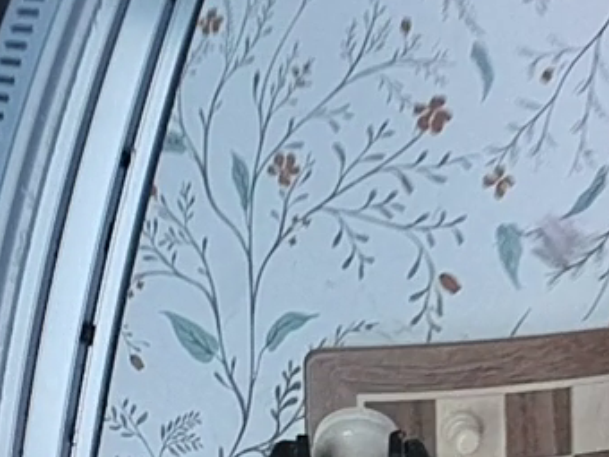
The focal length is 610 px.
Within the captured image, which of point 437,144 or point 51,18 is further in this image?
point 51,18

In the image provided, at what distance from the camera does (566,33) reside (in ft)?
0.94

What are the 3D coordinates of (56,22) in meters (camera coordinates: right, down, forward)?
(-0.149, -0.118, 0.327)

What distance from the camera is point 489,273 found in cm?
27.6

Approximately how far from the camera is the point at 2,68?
327 millimetres

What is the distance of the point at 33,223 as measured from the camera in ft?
1.01

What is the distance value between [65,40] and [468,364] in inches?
10.85

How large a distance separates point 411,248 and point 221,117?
0.378ft

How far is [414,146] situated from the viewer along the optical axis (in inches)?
11.41

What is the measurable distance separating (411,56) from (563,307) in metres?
0.14

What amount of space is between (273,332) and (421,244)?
81 mm

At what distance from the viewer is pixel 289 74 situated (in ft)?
1.00

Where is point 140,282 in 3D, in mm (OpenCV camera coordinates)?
(-81, 28, 298)

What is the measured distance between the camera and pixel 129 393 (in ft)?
0.95

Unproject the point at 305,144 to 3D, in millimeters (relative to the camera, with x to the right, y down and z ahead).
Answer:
(0, -41, 297)

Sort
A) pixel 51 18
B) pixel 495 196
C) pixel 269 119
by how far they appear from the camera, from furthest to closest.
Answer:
pixel 51 18 > pixel 269 119 > pixel 495 196

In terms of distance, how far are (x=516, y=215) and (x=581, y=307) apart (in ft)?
0.18

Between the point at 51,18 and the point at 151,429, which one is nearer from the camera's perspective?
the point at 151,429

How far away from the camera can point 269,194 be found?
0.970ft

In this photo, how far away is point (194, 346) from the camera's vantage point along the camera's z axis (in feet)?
0.95

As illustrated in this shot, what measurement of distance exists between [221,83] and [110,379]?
162 mm

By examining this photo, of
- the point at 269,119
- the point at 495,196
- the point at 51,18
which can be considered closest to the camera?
the point at 495,196
